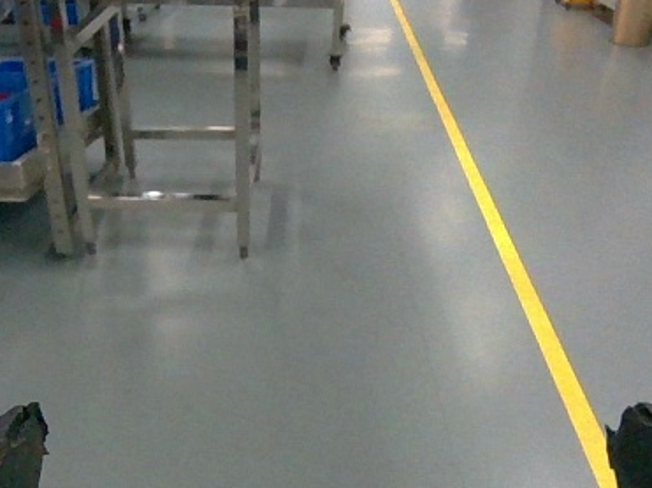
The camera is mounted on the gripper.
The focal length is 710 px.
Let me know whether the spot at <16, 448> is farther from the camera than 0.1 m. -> no
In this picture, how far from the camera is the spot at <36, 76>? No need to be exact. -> About 1.8 m from the camera.
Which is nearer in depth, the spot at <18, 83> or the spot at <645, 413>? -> Going with the spot at <645, 413>.
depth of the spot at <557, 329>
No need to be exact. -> 1.9 m, roughly.
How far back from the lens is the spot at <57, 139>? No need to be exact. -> Roughly 1.9 m from the viewpoint.
